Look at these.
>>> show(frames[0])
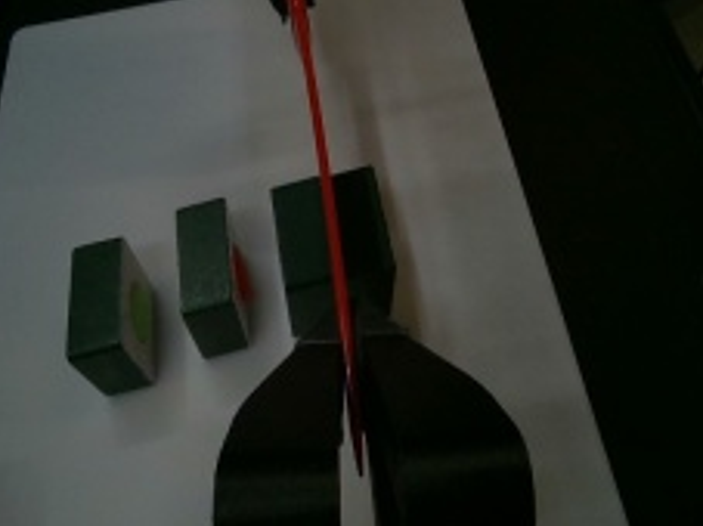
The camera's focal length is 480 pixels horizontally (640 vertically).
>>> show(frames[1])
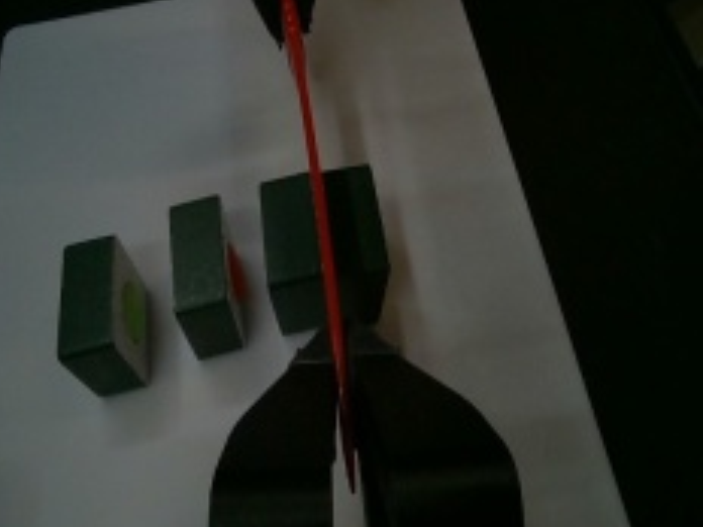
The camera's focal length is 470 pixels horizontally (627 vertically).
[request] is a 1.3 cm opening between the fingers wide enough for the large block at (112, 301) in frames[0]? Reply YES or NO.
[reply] NO
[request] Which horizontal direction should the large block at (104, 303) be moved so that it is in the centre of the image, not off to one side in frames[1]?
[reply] right
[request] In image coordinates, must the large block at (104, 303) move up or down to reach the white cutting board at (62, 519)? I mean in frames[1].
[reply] down
